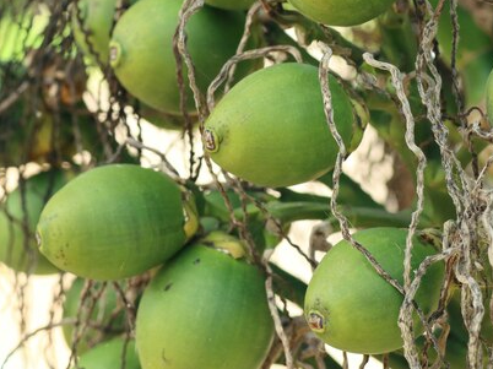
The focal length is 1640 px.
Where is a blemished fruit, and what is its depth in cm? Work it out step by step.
Location: (280, 126)
Edge pixels: (204, 140), (359, 112)
Apparent size = sqrt((359 - 204)**2 + (140 - 112)**2) = 158 px
Real size ~ 5.2 cm
Distance from the camera = focal length * real size / apparent size = 1640 * 5.2 / 158 = 54.0 cm
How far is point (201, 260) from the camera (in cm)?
58.4
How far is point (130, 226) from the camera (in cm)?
56.9
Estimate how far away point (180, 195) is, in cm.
59.5
